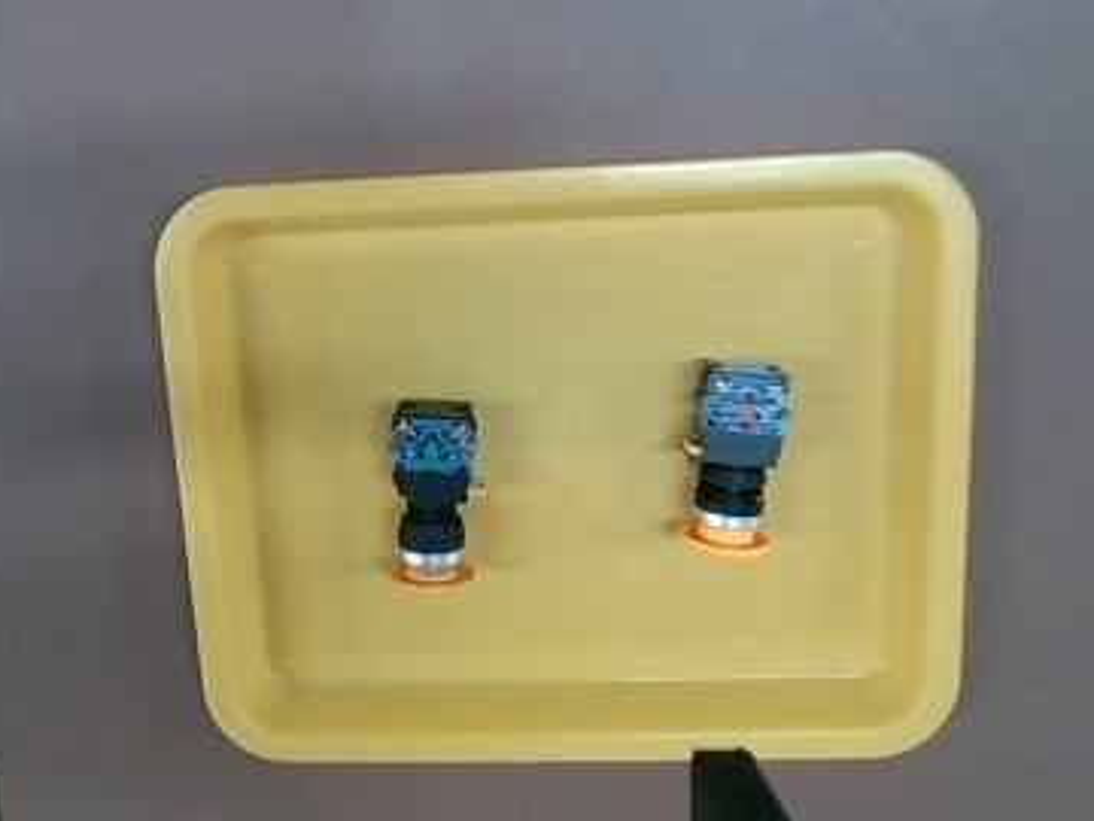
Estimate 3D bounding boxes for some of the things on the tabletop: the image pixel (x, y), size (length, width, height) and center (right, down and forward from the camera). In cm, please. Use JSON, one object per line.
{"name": "yellow tray", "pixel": [575, 308], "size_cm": [32.9, 26.0, 2.5], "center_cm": [0.7, 2.7, 51.5]}

